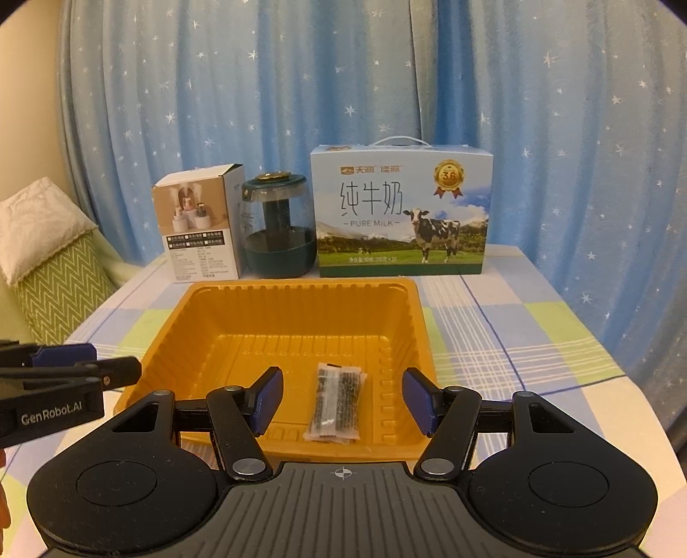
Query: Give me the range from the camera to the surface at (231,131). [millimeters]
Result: 747 mm
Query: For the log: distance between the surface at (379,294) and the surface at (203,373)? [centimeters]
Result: 22.3 cm
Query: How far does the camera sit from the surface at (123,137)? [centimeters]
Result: 87.4 cm
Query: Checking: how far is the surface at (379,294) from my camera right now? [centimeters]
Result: 35.8 cm
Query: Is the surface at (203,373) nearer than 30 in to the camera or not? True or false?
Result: true
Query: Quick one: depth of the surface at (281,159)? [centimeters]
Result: 75.0 cm
